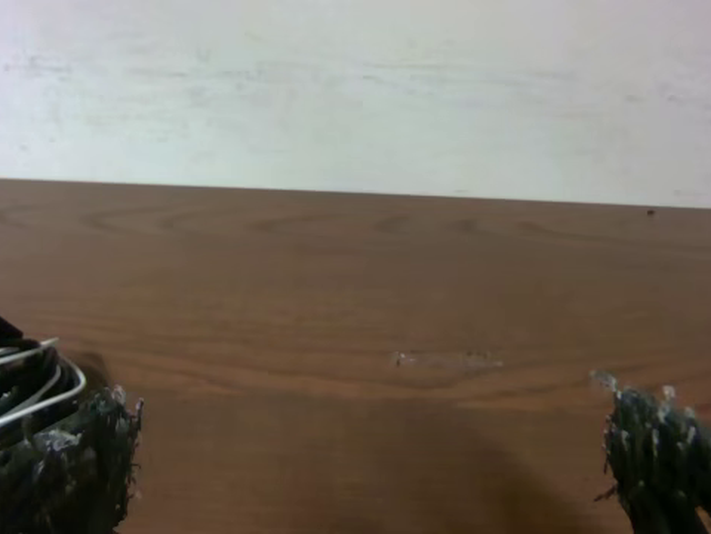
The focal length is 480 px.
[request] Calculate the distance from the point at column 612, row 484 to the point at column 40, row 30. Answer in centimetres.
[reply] Looks like 68.5 centimetres.
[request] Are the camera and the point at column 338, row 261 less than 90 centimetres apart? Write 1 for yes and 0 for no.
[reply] 1
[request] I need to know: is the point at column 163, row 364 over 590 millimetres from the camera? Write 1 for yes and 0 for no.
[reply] 0
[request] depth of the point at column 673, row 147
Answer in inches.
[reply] The depth is 22.3 inches.
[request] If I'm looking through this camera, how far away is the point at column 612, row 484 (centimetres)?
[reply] About 8.7 centimetres.
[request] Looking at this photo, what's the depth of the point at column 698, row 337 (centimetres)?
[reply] That's 38.6 centimetres.
